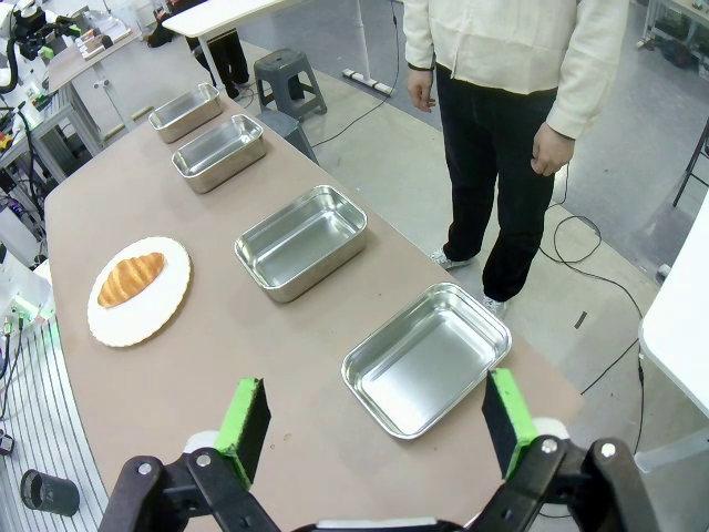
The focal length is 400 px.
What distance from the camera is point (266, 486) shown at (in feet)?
1.424

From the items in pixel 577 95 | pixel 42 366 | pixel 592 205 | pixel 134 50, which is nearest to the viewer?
pixel 577 95

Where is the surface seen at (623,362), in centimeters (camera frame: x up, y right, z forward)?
(-33.8, 102.4, 126.5)

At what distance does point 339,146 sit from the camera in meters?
2.234

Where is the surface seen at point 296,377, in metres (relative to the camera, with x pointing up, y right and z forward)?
(-0.135, -0.078, 0.511)

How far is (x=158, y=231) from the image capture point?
71.3cm

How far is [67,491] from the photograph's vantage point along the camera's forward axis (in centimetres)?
54.5

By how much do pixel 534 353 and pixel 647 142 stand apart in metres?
2.294

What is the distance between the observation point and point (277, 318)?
0.566 meters

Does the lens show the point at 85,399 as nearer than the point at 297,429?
No

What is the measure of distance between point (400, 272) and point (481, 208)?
86.4 cm

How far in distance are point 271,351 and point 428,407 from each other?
0.224m

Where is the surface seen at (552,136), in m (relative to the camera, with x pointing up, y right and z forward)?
(0.257, 0.368, 0.655)

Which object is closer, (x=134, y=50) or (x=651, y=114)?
(x=651, y=114)

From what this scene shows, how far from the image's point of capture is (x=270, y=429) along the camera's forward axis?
0.475 metres

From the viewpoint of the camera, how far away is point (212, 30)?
1.353m

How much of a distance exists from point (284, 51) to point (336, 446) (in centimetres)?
236.8

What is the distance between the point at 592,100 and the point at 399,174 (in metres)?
1.490

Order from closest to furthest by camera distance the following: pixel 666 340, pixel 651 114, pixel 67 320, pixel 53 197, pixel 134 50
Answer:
pixel 666 340 < pixel 67 320 < pixel 53 197 < pixel 651 114 < pixel 134 50

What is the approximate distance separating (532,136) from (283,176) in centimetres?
55.5

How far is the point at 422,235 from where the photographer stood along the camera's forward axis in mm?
1787

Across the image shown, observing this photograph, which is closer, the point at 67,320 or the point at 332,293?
the point at 332,293

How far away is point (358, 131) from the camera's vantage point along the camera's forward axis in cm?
229.0
